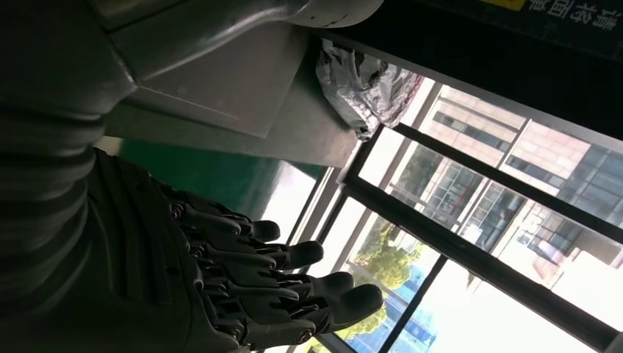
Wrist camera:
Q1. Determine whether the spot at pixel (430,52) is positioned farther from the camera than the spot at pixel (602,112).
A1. Yes.

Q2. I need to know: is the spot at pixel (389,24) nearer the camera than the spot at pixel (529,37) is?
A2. No.

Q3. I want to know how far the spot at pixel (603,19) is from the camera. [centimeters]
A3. 24

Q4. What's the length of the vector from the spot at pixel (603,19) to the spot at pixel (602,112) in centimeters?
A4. 7

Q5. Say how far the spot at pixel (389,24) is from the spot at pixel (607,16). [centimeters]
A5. 17

